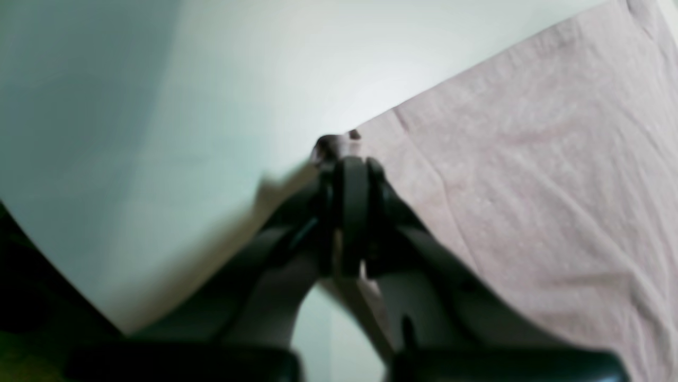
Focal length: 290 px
<question>Point to the table, then give the depth in cm. Answer absent if you can't see it.</question>
<answer>(212, 106), 14 centimetres</answer>
<question>Quick one: depth of the spot at pixel (174, 258)? (Unit: cm) No need to be exact. Leave out the unit.</question>
<answer>13</answer>
